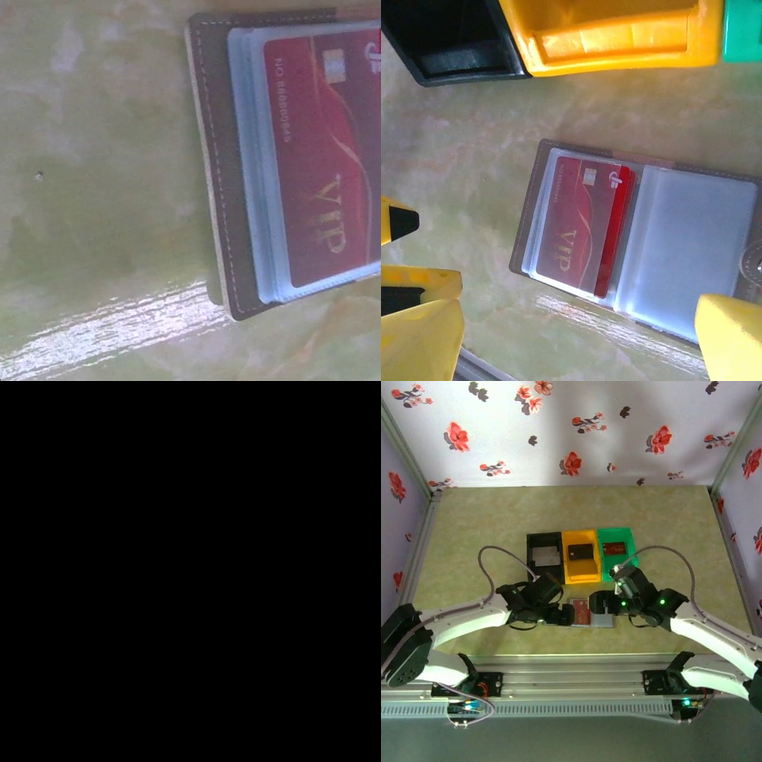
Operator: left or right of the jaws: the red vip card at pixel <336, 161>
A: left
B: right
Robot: B
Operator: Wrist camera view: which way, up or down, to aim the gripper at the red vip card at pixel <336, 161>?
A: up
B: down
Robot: A
